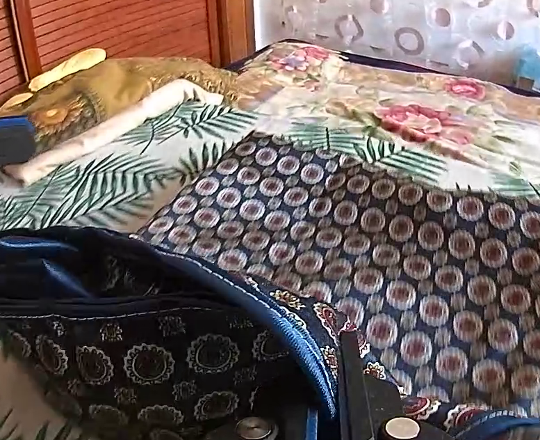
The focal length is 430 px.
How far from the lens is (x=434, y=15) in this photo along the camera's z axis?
1.76 metres

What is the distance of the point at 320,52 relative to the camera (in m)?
1.47

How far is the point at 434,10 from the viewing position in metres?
1.75

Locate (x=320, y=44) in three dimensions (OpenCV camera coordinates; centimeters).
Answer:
(24.5, -91.8, 215.9)

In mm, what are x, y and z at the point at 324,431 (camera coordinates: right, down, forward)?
(11, 46, 88)

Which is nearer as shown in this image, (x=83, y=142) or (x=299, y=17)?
(x=83, y=142)

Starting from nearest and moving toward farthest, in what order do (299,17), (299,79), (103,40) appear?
(103,40) → (299,79) → (299,17)

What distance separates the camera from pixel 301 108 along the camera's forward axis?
1.16 metres

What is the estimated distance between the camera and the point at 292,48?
148.5 centimetres

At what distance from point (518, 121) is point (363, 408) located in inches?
49.19

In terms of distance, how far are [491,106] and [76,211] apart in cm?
119.7

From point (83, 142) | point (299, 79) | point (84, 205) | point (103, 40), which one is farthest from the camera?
point (299, 79)

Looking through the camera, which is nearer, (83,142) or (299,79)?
(83,142)

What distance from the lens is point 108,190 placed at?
369mm

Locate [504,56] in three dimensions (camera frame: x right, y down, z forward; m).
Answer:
(1.030, -0.756, 1.674)

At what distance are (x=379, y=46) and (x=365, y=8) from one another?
206 mm

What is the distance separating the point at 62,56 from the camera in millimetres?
929

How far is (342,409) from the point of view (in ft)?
0.28

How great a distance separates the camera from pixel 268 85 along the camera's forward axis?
127.5cm

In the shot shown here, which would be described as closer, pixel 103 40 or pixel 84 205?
pixel 84 205

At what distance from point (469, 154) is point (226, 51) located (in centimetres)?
89.5

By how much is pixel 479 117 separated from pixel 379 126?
0.31 m

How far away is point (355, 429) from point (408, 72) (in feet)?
4.72
